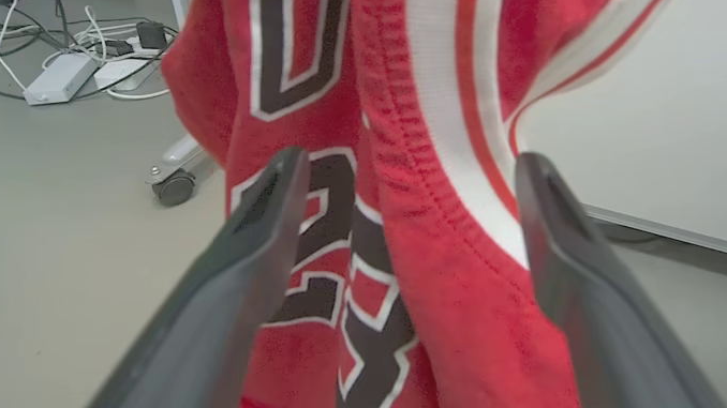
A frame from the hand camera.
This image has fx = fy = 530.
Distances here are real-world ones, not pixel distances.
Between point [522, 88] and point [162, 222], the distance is 0.838m.
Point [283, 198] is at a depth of 0.096m.
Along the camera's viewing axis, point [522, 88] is 0.112m out.
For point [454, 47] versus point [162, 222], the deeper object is point [162, 222].
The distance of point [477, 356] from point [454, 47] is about 0.069m.
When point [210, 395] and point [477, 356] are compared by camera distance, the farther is point [477, 356].
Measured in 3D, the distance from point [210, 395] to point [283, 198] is 0.037m.
